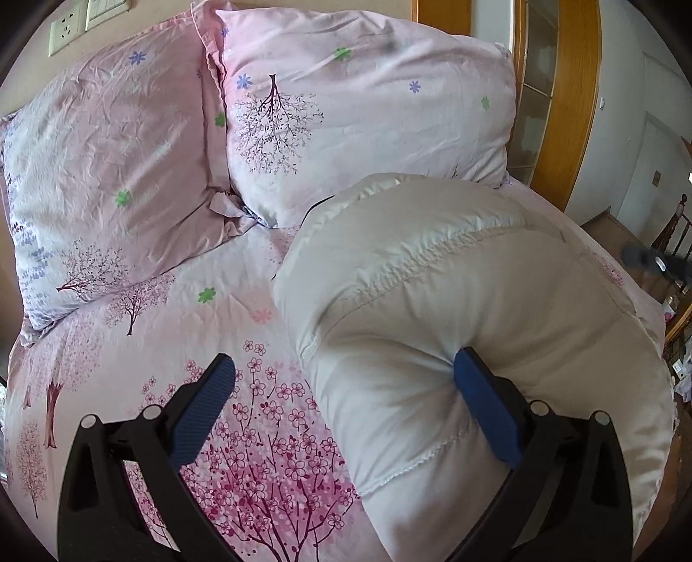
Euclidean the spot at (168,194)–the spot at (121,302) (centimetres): 16.1
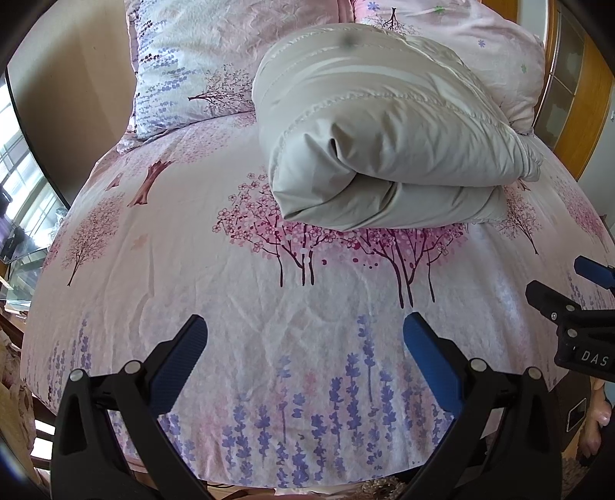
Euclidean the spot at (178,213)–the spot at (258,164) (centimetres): 10.8
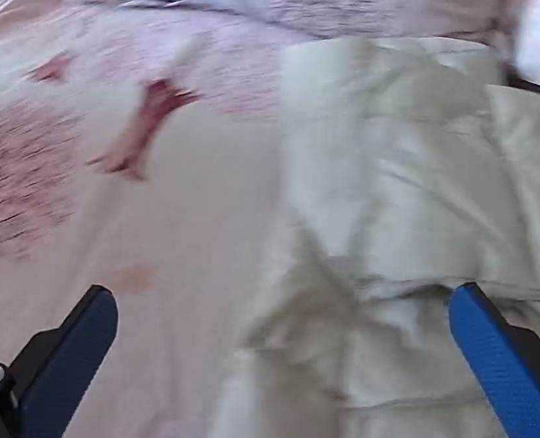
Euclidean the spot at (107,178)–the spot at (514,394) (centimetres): 23.3
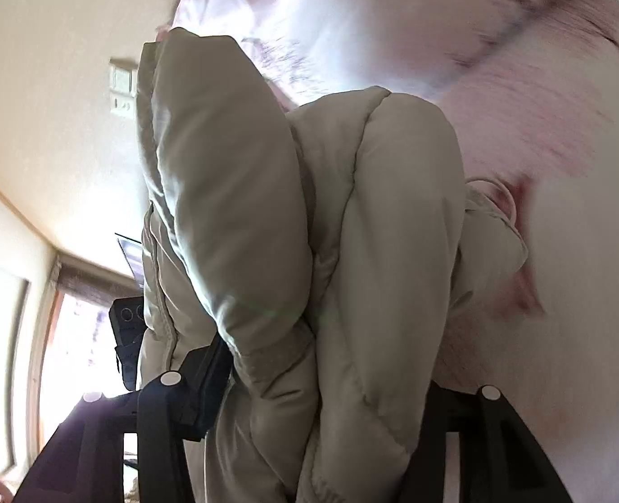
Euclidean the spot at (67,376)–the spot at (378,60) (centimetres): 378.2
